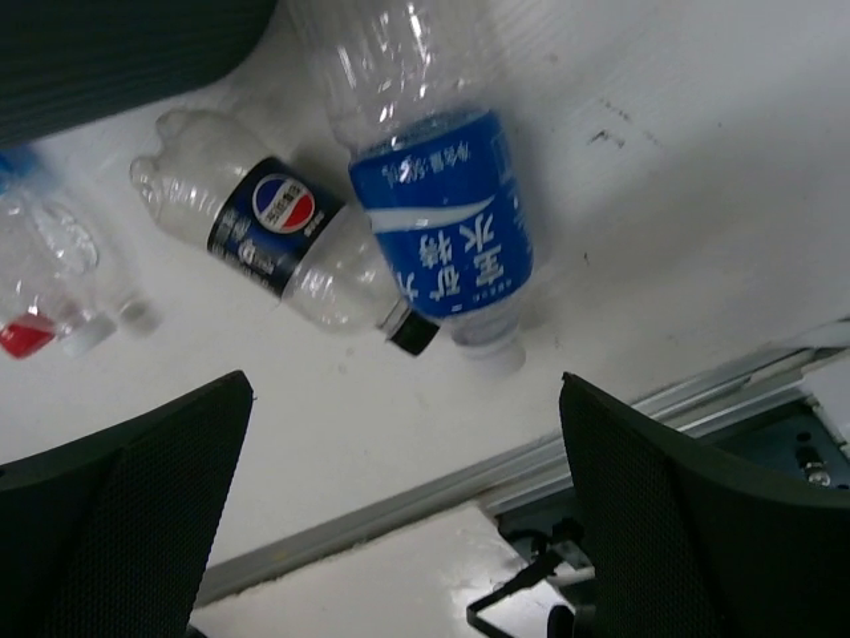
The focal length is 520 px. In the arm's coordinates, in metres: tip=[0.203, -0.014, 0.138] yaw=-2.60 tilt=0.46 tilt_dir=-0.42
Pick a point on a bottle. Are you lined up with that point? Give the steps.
Bottle: at (217, 189)
Spot straight below the gripper: (456, 289)
Gap right in the picture ≈ -0.113 m
Gap up in the picture ≈ 0.027 m
Picture right, in the arm's axes = (cos(yaw), sin(yaw)) = (cos(-2.60), sin(-2.60)) = (-0.857, -0.516)
Picture up, in the arm's axes = (-sin(yaw), cos(yaw)) = (0.516, -0.857)
Move = gap right · picture right + gap up · picture up = -0.113 · (-0.857, -0.516) + 0.027 · (0.516, -0.857) = (0.111, 0.035) m
Target = tip + move = (0.203, -0.014) + (0.111, 0.035) = (0.314, 0.021) m
Length of the move = √(0.111² + 0.035²) = 0.116 m
Lined up (within 0.02 m)? 0.116 ≥ 0.02, so no
